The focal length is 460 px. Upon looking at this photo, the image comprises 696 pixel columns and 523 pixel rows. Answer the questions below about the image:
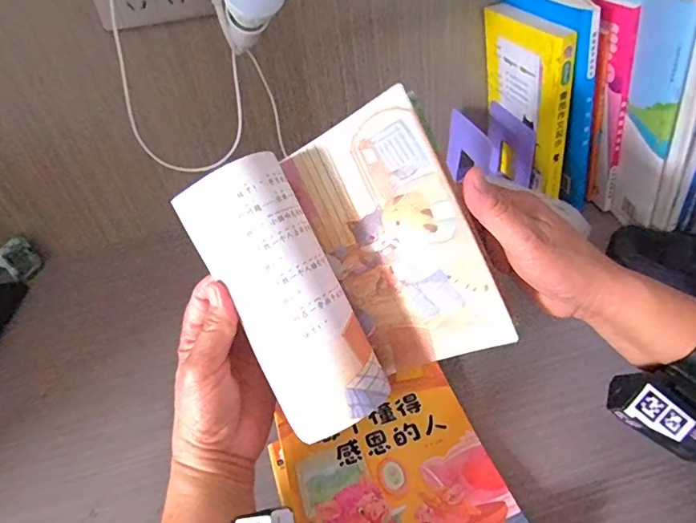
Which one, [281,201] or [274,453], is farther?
[274,453]

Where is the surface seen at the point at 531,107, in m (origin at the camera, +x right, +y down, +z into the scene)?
(0.214, -0.179, 0.539)

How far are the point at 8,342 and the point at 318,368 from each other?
44.5 centimetres

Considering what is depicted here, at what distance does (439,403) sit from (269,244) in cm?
20.9

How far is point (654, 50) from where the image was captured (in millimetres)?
415

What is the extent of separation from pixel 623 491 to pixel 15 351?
23.96 inches

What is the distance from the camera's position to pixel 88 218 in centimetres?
62.0

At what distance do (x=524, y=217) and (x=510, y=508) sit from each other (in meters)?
0.204

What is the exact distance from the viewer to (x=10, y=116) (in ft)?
1.713

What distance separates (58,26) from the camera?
483 mm

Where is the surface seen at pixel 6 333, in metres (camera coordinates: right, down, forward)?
(-0.410, 0.086, 0.553)

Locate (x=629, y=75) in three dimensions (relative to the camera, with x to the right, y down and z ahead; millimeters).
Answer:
(280, -186, 460)

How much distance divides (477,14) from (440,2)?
0.052m

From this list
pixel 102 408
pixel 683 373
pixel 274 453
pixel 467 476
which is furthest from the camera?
pixel 102 408

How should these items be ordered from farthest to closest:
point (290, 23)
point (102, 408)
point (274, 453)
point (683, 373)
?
1. point (290, 23)
2. point (102, 408)
3. point (274, 453)
4. point (683, 373)

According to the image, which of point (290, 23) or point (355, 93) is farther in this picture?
point (355, 93)

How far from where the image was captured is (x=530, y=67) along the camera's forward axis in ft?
1.677

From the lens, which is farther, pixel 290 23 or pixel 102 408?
pixel 290 23

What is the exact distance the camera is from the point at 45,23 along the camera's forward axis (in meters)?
0.479

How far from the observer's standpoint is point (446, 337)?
1.113ft

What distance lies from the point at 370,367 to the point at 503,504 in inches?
5.40

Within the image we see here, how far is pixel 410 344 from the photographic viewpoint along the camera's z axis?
0.355 meters

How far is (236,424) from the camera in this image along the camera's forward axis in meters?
0.309
